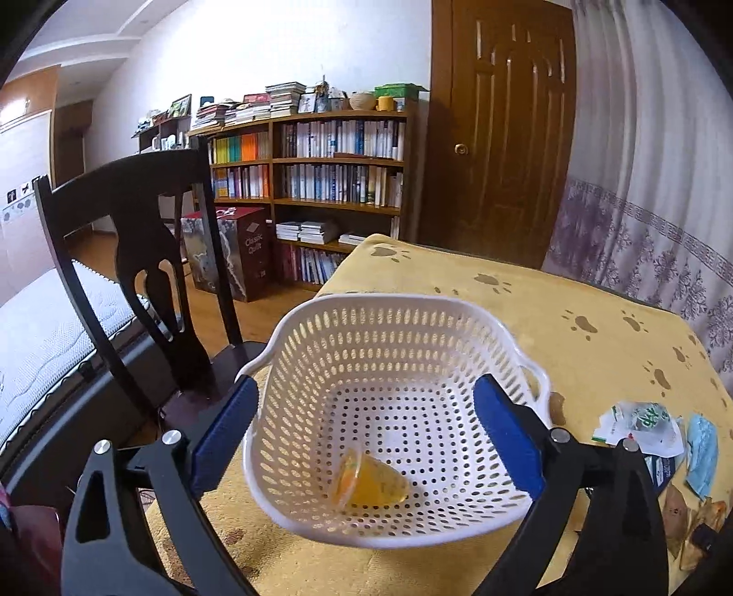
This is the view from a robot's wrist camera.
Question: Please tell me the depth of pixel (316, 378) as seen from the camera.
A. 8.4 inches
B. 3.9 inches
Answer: A.

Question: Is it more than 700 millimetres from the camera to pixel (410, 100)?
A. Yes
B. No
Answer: A.

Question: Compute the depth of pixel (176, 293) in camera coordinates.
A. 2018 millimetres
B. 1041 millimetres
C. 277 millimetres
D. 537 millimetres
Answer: D.

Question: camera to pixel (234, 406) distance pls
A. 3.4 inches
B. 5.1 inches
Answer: A.

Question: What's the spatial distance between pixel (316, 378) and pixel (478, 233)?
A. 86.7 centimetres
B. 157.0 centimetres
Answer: B.

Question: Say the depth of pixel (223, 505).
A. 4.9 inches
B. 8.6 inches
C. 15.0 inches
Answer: A.

